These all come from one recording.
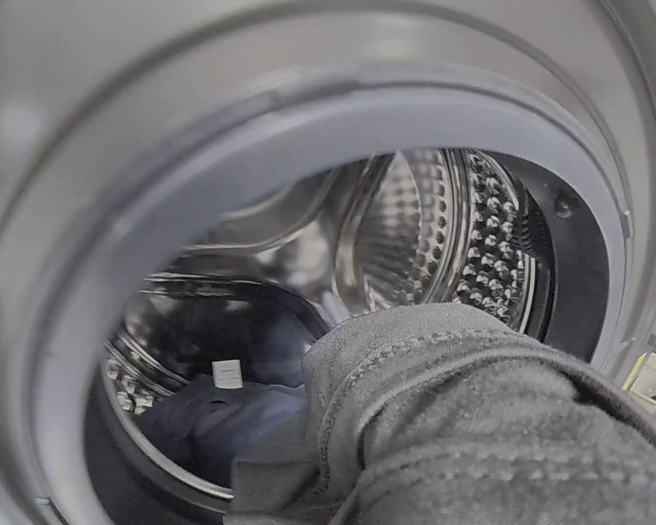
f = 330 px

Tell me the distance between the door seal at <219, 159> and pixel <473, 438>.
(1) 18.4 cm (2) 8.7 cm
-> (2) 8.7 cm
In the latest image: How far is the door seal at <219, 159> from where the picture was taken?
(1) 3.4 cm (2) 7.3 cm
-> (2) 7.3 cm
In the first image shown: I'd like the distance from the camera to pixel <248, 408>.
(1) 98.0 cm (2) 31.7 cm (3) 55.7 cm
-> (2) 31.7 cm
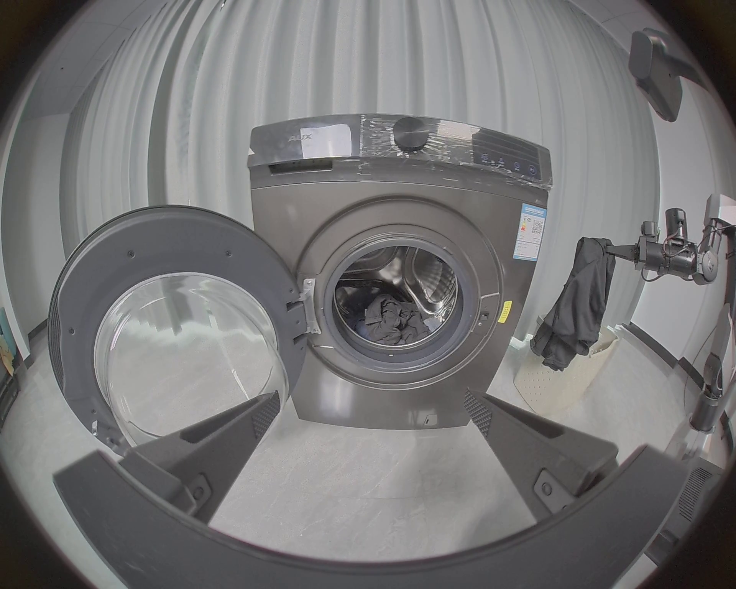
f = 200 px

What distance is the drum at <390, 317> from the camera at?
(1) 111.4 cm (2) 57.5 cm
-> (2) 57.5 cm
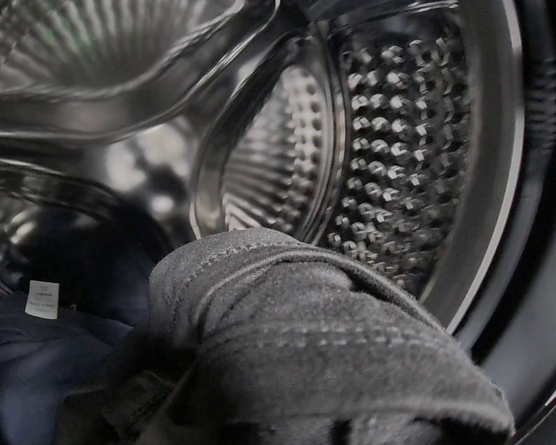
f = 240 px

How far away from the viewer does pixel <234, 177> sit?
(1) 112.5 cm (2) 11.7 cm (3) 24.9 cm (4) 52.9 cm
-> (3) 24.9 cm
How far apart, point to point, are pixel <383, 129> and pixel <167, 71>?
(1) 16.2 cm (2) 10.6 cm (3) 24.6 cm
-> (3) 24.6 cm
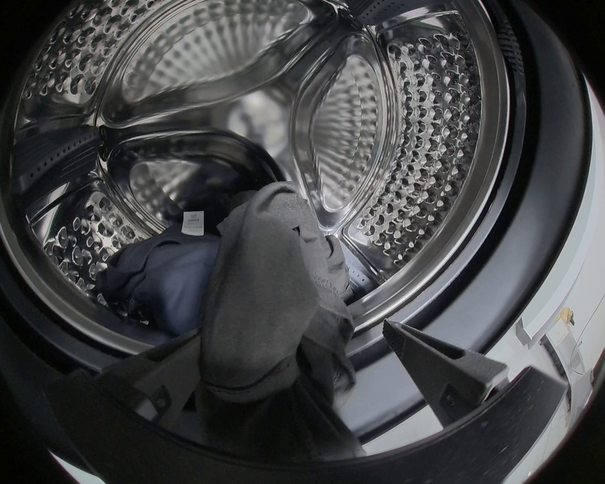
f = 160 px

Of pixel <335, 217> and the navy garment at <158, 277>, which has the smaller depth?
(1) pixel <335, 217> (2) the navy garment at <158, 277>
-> (2) the navy garment at <158, 277>
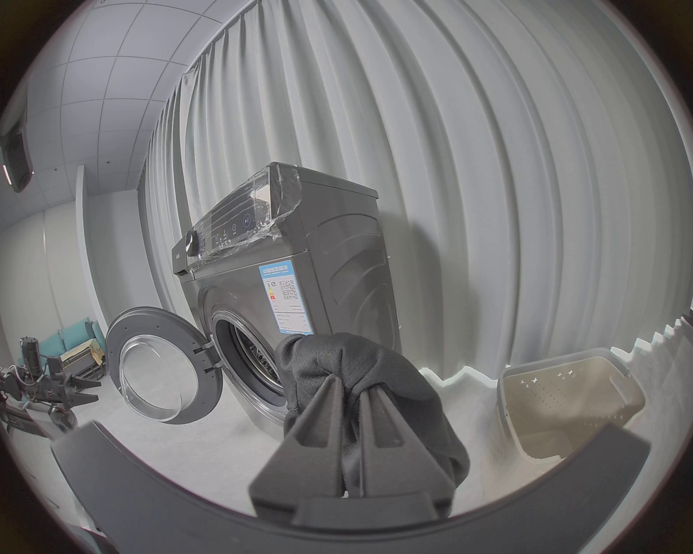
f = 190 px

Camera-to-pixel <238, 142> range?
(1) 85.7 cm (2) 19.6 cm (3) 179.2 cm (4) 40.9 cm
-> (1) 85.7 cm
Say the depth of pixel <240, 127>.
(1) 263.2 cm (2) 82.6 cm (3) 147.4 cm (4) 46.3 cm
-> (2) 82.6 cm
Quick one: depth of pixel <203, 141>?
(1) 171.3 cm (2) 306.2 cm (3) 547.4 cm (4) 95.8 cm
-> (4) 95.8 cm
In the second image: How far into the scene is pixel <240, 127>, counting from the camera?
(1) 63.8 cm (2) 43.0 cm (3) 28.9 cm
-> (1) 63.8 cm
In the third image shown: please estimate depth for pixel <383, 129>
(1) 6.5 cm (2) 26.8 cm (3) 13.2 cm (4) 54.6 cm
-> (2) 26.8 cm
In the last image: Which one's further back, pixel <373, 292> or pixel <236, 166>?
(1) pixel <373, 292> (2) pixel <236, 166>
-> (2) pixel <236, 166>
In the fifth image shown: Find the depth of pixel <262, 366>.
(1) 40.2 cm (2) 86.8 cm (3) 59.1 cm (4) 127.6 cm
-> (3) 59.1 cm
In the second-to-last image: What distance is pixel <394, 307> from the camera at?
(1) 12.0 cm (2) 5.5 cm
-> (1) 12.0 cm
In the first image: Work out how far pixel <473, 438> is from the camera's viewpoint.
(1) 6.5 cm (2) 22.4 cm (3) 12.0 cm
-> (1) 6.5 cm
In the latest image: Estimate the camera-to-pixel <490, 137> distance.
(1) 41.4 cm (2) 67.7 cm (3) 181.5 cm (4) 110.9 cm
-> (1) 41.4 cm
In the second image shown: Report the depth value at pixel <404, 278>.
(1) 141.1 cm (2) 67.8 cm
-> (2) 67.8 cm
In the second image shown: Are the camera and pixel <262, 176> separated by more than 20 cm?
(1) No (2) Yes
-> (2) Yes
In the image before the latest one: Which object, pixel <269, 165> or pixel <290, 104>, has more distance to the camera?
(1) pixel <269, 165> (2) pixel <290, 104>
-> (1) pixel <269, 165>
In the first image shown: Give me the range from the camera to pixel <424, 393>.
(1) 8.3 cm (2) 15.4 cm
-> (1) 8.3 cm
